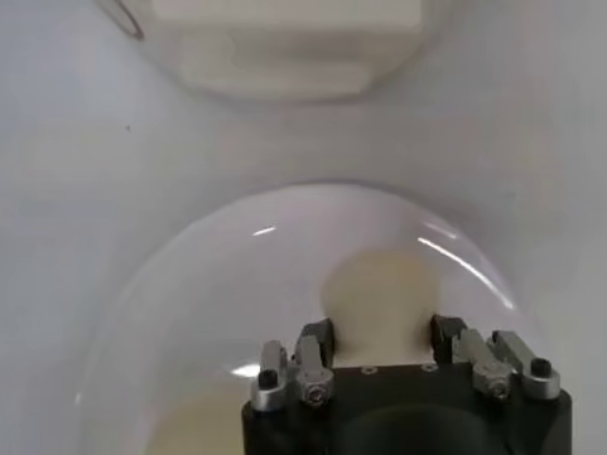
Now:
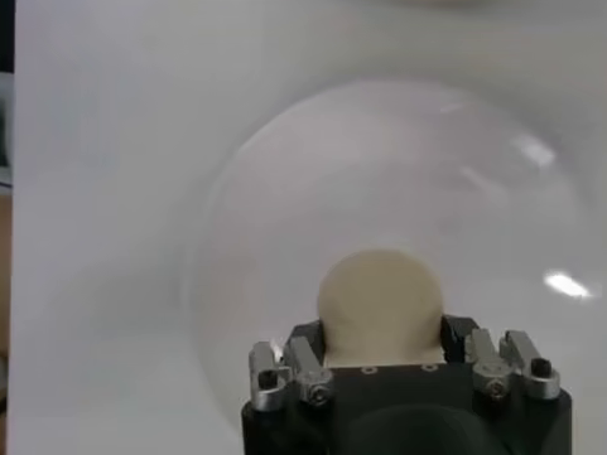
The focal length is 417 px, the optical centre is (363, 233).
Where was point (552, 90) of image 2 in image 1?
[461, 161]
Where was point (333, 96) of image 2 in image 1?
[224, 208]
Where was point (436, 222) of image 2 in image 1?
hidden
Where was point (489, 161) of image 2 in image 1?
[404, 247]
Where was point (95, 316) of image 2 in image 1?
out of view
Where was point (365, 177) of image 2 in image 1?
[272, 285]
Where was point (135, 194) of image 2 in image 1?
[16, 346]
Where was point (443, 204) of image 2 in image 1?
hidden
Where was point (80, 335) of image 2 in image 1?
out of view
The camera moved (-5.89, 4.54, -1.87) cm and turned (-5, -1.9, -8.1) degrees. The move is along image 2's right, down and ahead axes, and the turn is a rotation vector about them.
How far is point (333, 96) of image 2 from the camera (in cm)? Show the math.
Match in image 1: (224, 208)
Lens distortion: small
Without the rotation = (224, 208) rotated by (5, 1.9, 8.1) degrees = (245, 153)
Disparity in x = 245 - 333 = -88 px
Pixels from centre = 245 - 363 = -118 px
Depth = (focal length * move right - pixels from centre * move ahead) / disparity = (417 * (-5.89) - (-118) * (-1.87)) / (-88) = (-2456.13 - 220.66) / (-88) = -2676.79 / (-88) = 30.4 cm
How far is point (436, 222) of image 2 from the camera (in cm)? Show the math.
Match in image 1: hidden, so can't triangulate
Depth by eye ≈ 33.2 cm
